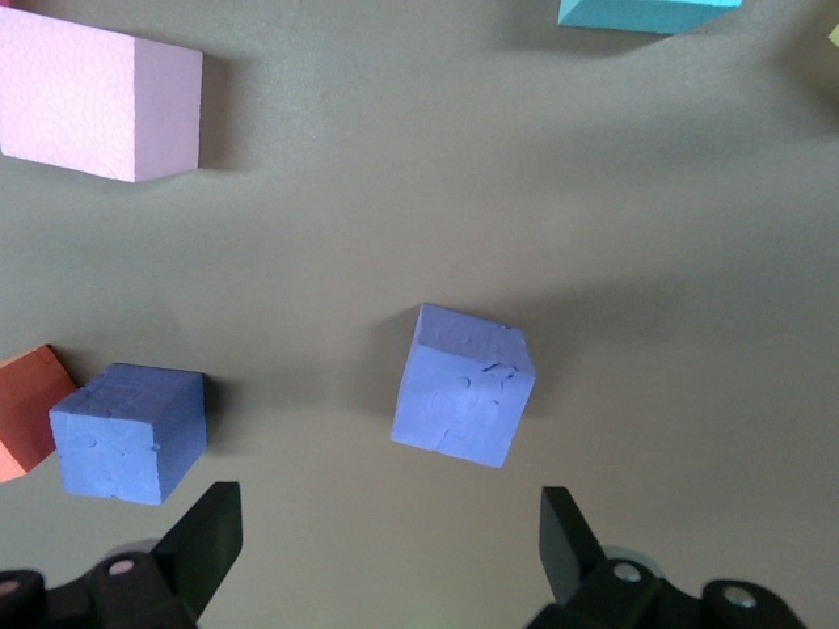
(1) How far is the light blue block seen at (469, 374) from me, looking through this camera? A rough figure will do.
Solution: 251 millimeters
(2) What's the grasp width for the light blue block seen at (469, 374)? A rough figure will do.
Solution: 62 millimeters
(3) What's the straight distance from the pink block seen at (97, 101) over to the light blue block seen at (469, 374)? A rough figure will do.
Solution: 203 millimeters
